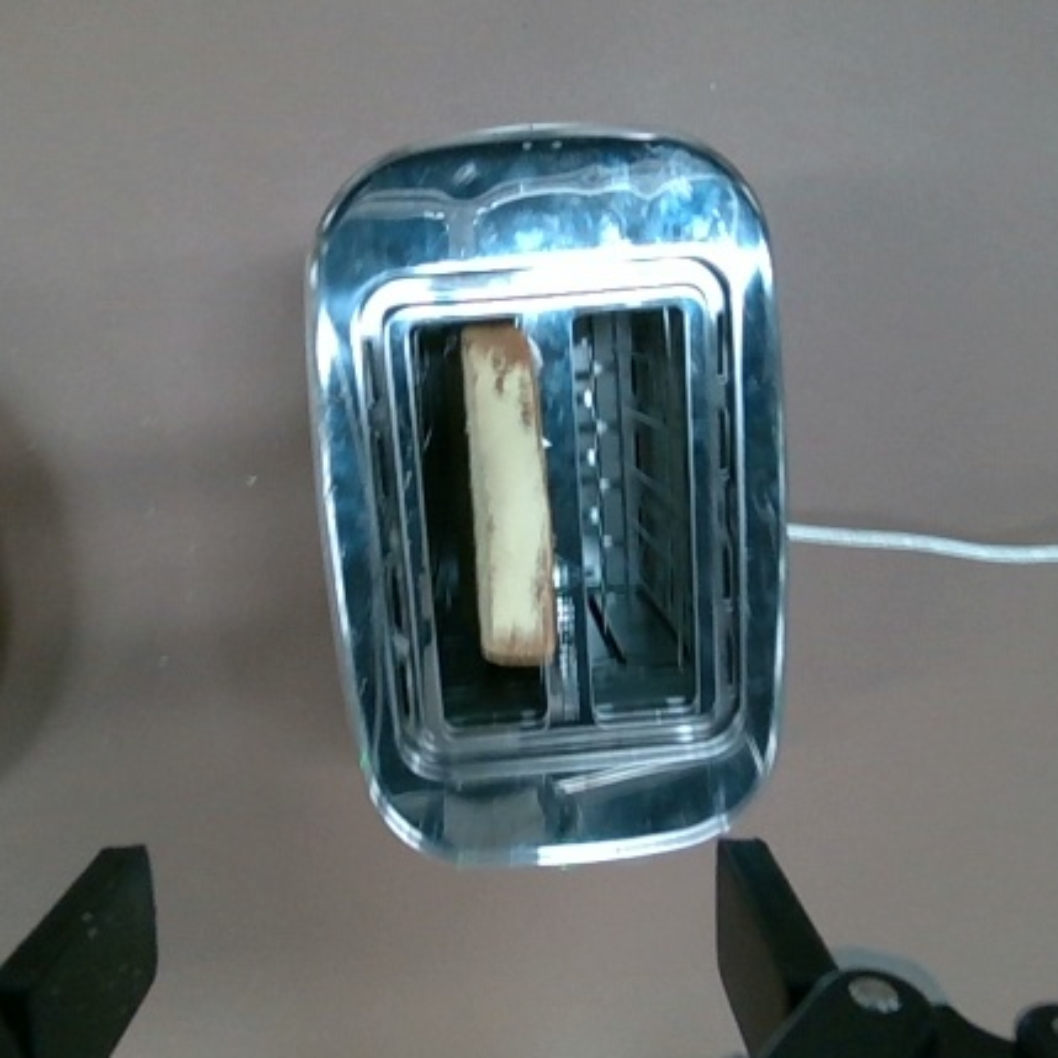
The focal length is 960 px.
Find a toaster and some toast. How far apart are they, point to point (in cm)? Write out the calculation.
Toaster: pixel (543, 213), depth: about 29.5 cm
Toast: pixel (511, 496), depth: about 28.2 cm
Difference across the image: about 8.8 cm
Depth difference = 29.5 - 28.2 = 1.3 cm
Straight-line distance = sqrt(difference across the image^2 + depth difference^2) = sqrt(8.8^2 + 1.3^2) = 8.9 cm
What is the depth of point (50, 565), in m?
0.495
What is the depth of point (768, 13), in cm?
45.6
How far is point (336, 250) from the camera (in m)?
0.297
